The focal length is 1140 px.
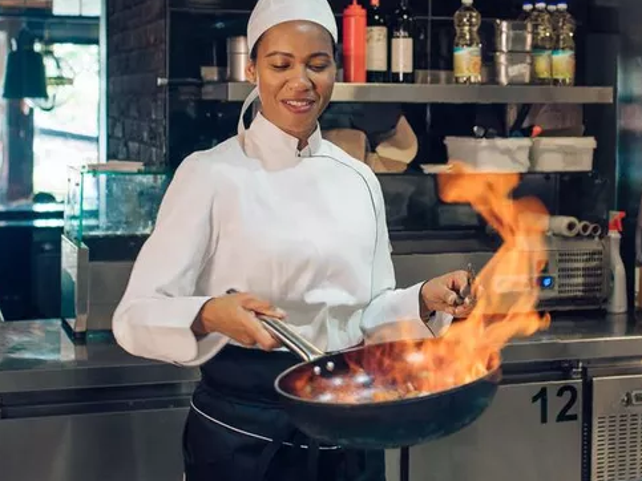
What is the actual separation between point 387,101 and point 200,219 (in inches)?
77.7

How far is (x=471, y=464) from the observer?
3789mm

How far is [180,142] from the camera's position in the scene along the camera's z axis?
4.41 metres

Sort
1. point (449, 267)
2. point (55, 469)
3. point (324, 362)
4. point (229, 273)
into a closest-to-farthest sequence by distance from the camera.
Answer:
point (324, 362) < point (229, 273) < point (55, 469) < point (449, 267)

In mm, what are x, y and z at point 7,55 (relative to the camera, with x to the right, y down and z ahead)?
(-2075, -1231, 7667)

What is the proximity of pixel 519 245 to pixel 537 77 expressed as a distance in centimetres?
71

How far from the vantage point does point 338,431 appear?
174cm

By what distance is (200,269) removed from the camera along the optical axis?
96.3 inches

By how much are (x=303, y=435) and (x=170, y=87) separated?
230 cm

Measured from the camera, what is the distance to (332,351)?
7.31 ft

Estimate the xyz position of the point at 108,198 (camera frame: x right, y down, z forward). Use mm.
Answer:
(-691, -138, 3776)

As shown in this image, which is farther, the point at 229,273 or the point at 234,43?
the point at 234,43

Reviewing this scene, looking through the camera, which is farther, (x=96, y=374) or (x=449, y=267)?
(x=449, y=267)

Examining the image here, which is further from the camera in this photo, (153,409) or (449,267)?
(449,267)

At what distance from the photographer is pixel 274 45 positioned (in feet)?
7.93

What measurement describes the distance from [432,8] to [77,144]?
149 inches

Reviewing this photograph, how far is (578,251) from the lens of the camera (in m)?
4.26

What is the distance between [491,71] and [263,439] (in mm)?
2530

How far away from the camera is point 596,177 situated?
469 centimetres

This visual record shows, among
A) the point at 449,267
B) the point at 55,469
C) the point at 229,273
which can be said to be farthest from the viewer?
the point at 449,267

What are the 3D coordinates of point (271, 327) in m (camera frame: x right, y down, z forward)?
(-0.09, 0.16, 2.09)

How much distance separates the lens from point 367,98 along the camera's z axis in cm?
415

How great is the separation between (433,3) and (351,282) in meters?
2.45
